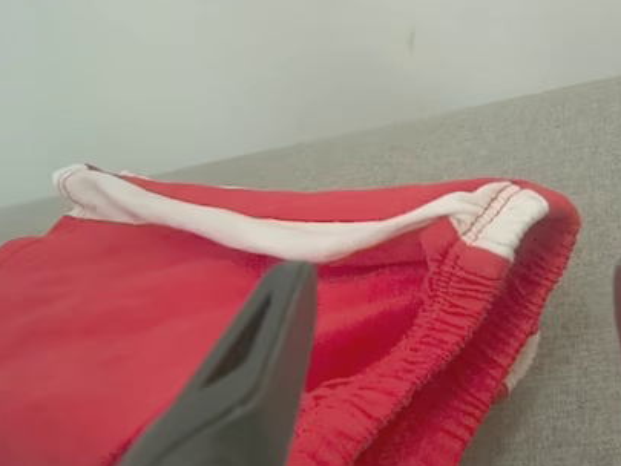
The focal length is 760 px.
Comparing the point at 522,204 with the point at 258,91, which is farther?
the point at 258,91

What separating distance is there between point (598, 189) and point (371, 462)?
153 millimetres

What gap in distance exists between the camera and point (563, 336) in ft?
0.705

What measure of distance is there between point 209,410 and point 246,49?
0.570 metres

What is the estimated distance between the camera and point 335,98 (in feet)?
2.061

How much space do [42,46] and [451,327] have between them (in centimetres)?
58.3

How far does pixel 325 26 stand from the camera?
23.62 inches

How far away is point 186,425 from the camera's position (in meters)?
0.086

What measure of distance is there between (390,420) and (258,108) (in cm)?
49.7

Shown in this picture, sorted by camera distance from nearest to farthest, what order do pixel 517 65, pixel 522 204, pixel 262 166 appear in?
pixel 522 204 → pixel 262 166 → pixel 517 65

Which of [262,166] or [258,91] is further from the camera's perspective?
[258,91]

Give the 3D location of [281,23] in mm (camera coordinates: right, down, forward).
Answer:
(-20, -163, 610)

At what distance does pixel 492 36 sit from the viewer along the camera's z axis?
0.561 metres

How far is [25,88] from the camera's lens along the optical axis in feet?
2.338

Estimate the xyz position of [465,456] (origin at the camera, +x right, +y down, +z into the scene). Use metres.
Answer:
(0.041, 0.060, 0.194)

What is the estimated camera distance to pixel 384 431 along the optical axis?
0.186m

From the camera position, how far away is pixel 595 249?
243 millimetres

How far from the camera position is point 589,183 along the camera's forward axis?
283mm

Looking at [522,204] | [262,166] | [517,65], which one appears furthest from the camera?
[517,65]

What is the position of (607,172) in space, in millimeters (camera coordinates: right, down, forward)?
(119, -25, 286)

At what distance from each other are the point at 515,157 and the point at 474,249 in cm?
14.8

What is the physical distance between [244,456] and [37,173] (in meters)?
0.713
